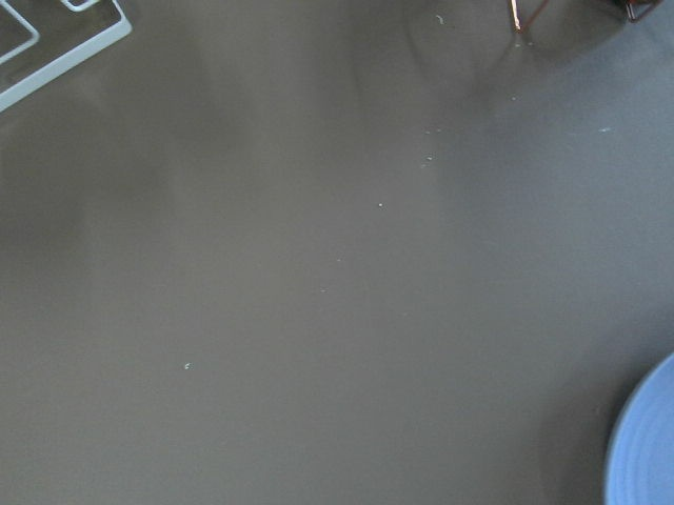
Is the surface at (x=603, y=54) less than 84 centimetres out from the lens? Yes
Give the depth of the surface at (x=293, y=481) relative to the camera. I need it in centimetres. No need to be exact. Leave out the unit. 34
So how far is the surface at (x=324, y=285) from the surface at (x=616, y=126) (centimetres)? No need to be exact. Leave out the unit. 25
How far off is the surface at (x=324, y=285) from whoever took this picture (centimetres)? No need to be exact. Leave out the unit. 35
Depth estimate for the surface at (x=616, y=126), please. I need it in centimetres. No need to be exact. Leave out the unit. 37
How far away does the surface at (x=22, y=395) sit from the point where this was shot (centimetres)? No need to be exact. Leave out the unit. 34
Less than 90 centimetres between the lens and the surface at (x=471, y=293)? Yes
